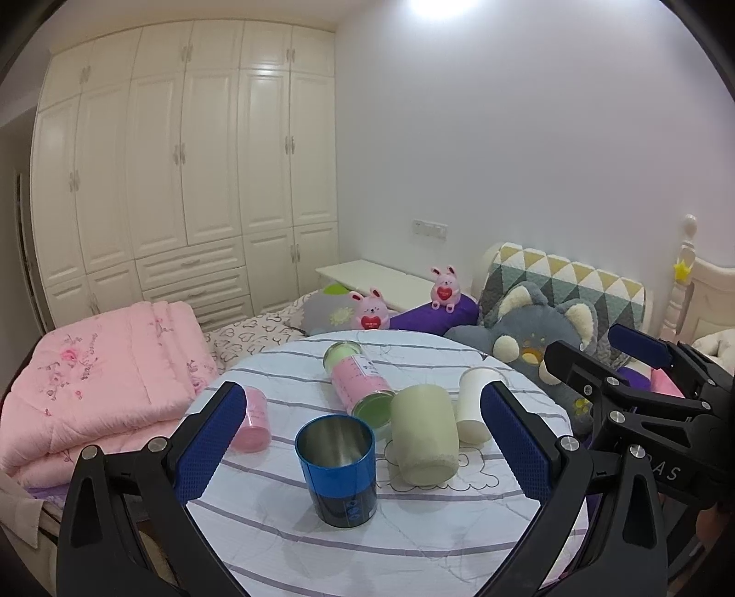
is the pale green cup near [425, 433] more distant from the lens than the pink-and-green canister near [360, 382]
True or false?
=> false
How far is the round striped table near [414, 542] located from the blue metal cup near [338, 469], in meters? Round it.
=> 0.13m
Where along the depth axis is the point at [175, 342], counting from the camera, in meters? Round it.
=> 0.94m
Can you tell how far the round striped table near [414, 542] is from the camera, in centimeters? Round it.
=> 19cm
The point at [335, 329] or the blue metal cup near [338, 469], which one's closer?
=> the blue metal cup near [338, 469]
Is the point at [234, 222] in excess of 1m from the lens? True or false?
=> true
